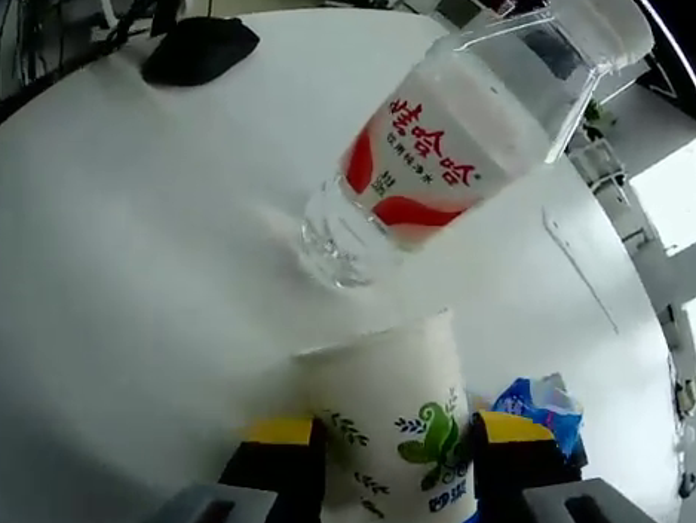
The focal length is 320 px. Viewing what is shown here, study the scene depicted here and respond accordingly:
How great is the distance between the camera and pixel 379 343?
8.8 centimetres

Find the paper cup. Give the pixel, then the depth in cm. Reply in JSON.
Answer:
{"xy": [391, 416], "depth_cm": 8.4}

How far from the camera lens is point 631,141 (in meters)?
3.145

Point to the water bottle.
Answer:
(450, 147)

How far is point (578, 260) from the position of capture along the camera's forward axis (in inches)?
15.61

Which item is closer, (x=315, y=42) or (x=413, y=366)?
(x=413, y=366)

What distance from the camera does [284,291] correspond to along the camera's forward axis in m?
0.152

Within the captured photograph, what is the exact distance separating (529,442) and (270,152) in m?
0.197

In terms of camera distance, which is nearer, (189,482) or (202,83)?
(189,482)

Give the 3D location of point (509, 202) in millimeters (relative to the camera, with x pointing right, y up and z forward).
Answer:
(190, 73, 335)

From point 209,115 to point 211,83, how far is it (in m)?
0.036

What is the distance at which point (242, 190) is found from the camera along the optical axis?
6.47 inches

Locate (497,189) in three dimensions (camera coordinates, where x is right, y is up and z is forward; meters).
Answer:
(0.046, 0.023, 0.088)

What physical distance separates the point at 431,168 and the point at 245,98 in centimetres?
17.0

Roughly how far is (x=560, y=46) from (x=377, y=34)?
1.418 ft

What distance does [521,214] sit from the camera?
0.337 m

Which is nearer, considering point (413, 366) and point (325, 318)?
point (413, 366)

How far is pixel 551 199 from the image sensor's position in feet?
1.447

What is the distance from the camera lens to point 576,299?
335 mm
